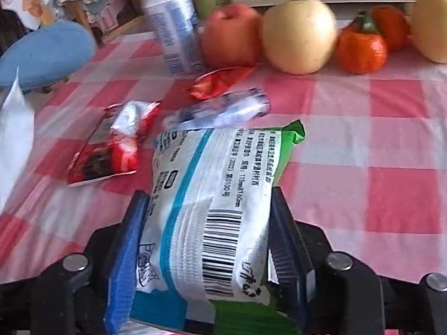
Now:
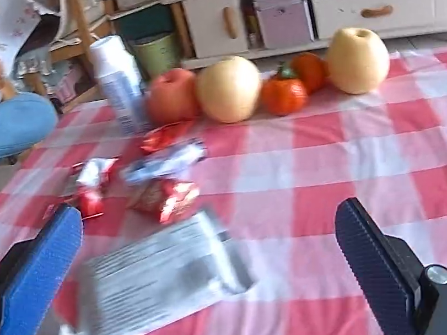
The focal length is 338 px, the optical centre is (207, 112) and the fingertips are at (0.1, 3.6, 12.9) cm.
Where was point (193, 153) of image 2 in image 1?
[252, 107]
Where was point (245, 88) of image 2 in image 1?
[318, 37]
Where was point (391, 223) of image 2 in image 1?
out of view
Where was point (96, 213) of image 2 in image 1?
[130, 170]
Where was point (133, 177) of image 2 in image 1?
[178, 129]
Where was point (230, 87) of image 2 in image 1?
[300, 33]
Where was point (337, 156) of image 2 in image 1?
[418, 135]
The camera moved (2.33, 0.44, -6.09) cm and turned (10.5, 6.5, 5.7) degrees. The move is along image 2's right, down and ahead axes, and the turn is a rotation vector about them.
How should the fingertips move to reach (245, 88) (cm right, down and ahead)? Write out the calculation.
Match in image 1: (318, 37)
Lens distortion: too large to triangulate
Depth ≈ 38.7 cm
Right of the camera = (x - centre x) · depth / focal length = (245 - 207) · 38.7 / 338 = 4.4 cm
Down from the camera = (y - centre y) · depth / focal length = (88 - 112) · 38.7 / 338 = -2.7 cm
From the fingertips = (right, down, depth) - fingertips = (4.4, -2.7, 38.7) - (0.1, 3.6, 12.9) = (4.3, -6.3, 25.8) cm
Between the fingers? no
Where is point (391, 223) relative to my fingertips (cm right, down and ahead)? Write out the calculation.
Match in image 1: out of view, so can't triangulate
Depth ≈ 22.7 cm
Right of the camera ≈ 14.4 cm
Down from the camera ≈ 8.7 cm
From the fingertips = (right, down, depth) - fingertips = (14.4, 8.7, 22.7) - (0.1, 3.6, 12.9) = (14.3, 5.1, 9.8) cm
Between the fingers? no
